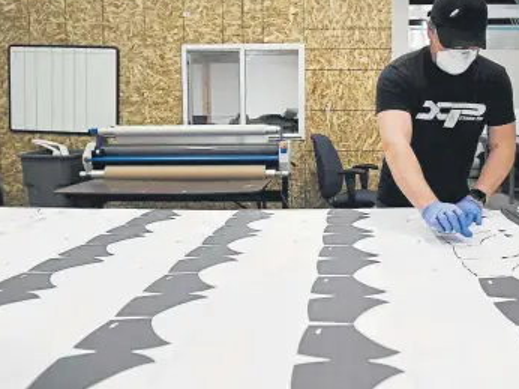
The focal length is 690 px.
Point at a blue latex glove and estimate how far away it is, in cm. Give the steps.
Pixel: (446, 218)
Opposite edges: (423, 209), (473, 235)
Apparent span = √((473 - 423)² + (235 - 209)²) = 56 px
Real span ≈ 17.2 cm
Distance from the camera = focal length × real span / apparent span = 690 × 17.2 / 56 = 211.9 cm
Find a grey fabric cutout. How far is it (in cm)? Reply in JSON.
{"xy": [81, 373], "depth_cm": 139.2}
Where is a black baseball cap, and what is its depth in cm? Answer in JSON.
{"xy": [461, 18], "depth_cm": 242.1}
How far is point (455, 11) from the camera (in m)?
2.419
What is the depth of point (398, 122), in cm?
258.4
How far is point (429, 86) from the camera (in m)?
2.654
